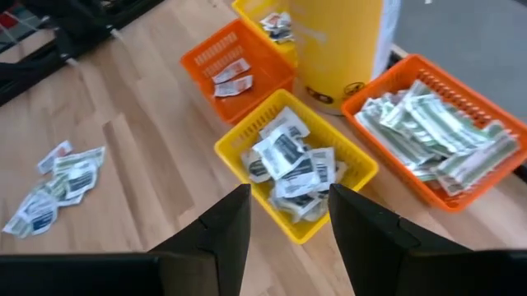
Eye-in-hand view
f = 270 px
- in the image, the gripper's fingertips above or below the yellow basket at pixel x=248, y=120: Below.
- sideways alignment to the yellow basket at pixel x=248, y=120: Left: 3 centimeters.
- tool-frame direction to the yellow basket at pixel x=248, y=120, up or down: Down.
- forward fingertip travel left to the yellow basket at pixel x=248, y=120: 22 centimeters.
